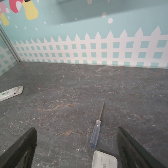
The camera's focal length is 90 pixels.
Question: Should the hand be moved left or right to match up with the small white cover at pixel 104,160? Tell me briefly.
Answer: Hmm, right.

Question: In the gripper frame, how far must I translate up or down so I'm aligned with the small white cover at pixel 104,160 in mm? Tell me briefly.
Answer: 172mm down in the wrist view.

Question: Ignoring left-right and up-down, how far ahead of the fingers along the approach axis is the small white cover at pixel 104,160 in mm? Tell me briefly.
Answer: Approx. 58mm.

